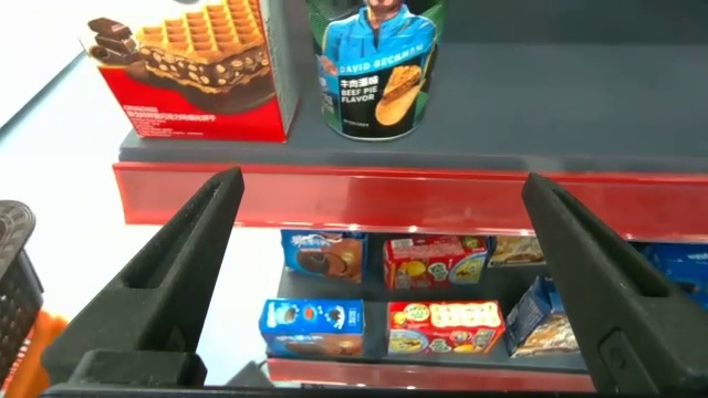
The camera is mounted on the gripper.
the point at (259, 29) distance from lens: 16.2 cm
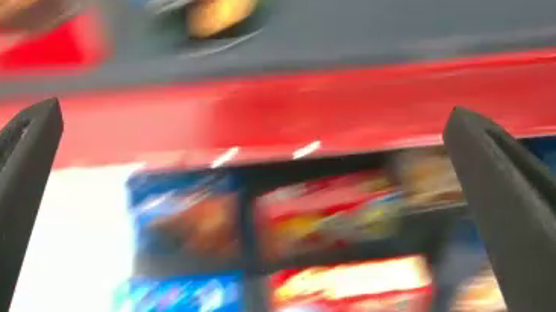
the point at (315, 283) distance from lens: 48.2 cm
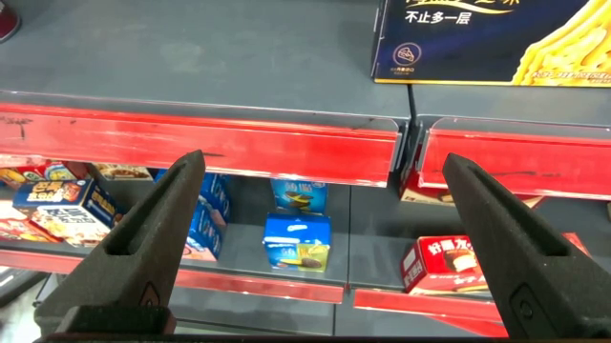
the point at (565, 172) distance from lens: 19.3 cm
